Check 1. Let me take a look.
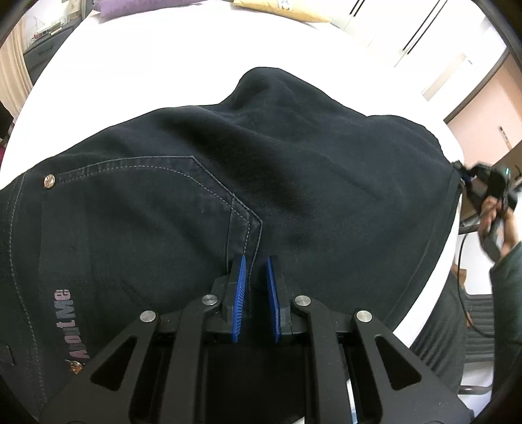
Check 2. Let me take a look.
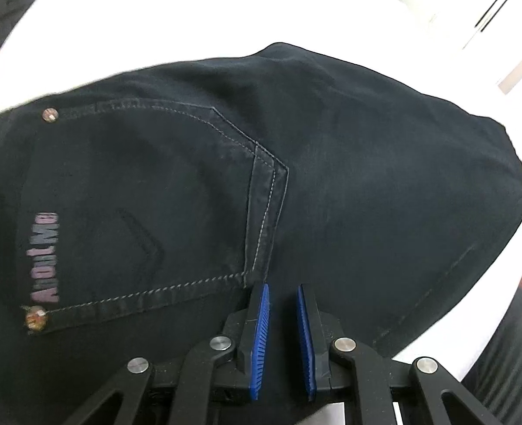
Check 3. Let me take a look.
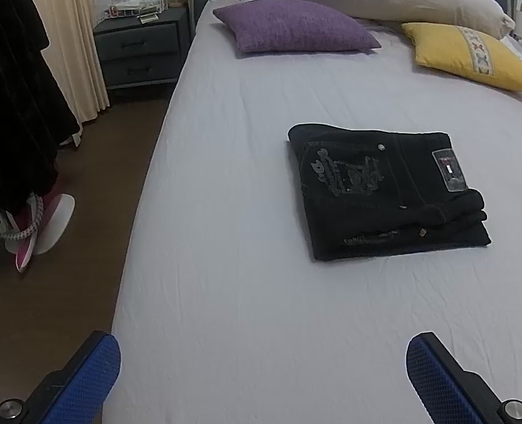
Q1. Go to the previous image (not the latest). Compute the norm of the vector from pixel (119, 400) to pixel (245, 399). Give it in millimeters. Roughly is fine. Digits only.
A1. 35

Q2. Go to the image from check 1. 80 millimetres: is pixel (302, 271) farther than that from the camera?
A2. yes

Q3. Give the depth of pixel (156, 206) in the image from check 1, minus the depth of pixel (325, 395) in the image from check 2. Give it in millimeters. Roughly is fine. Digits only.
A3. 65

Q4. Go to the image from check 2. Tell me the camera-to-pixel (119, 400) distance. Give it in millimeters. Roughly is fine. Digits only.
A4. 51

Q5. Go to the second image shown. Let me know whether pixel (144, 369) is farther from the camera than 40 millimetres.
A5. yes

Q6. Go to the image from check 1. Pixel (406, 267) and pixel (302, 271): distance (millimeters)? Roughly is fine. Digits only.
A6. 104

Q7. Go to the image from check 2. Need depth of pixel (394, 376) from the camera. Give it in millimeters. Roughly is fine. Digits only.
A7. 56

